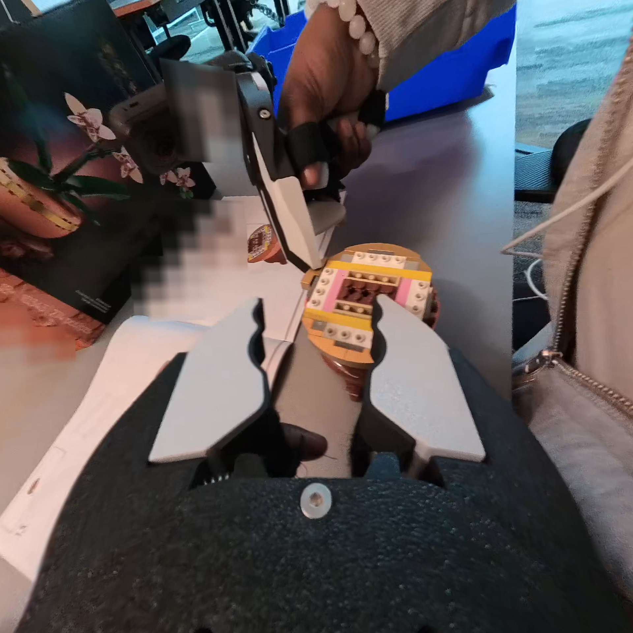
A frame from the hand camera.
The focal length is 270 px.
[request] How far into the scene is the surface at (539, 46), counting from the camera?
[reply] 68.8 inches
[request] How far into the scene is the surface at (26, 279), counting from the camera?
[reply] 8.8 inches
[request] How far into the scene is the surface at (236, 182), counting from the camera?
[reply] 15.1 inches
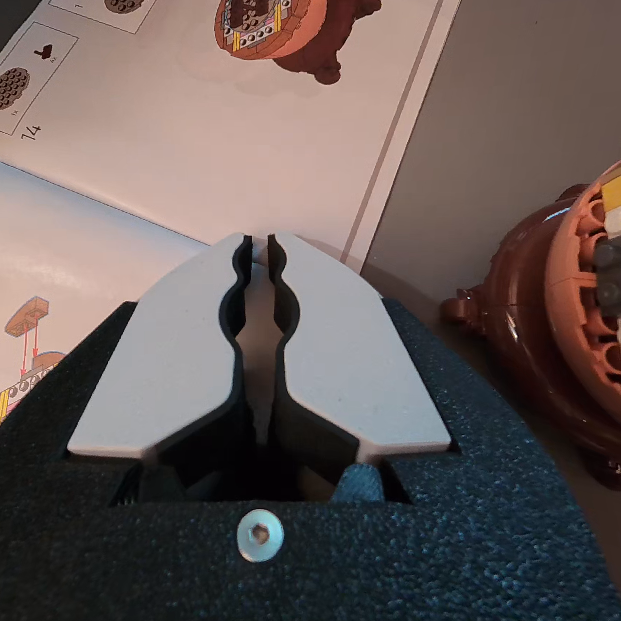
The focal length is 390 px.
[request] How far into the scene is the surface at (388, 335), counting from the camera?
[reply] 3.5 inches
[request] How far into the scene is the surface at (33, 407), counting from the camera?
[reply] 2.7 inches
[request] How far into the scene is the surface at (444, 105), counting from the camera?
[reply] 6.3 inches
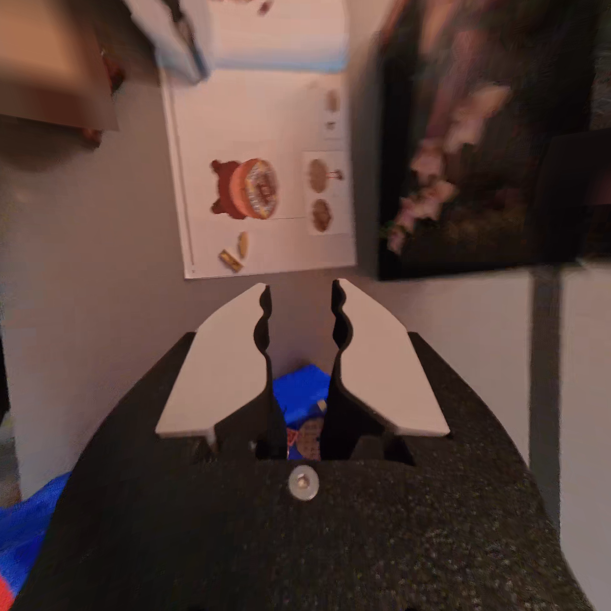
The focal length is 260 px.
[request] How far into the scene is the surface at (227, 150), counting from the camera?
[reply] 9.9 inches
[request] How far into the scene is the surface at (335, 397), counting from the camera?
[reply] 3.0 inches
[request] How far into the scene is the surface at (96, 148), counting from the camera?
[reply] 9.3 inches
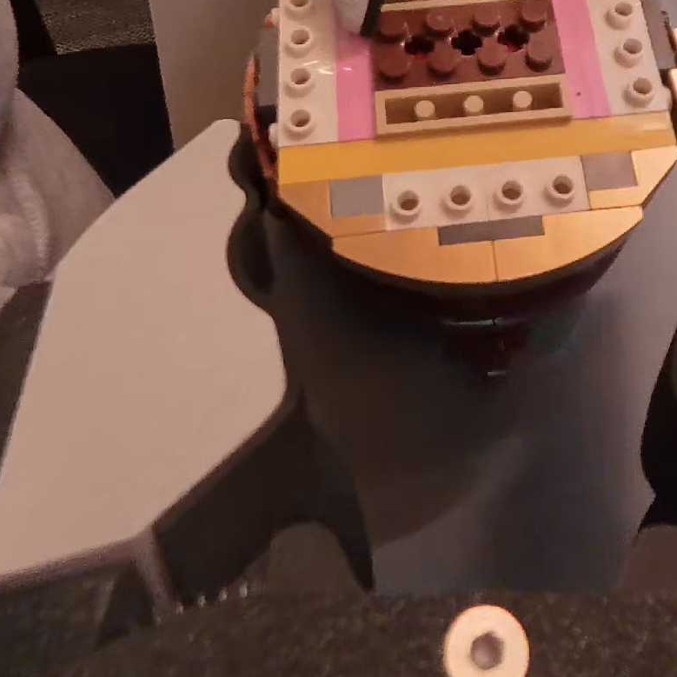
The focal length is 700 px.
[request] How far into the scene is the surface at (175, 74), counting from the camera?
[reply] 7.6 inches
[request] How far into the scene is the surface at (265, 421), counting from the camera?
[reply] 3.0 inches
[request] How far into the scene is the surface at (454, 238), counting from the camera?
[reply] 4.1 inches
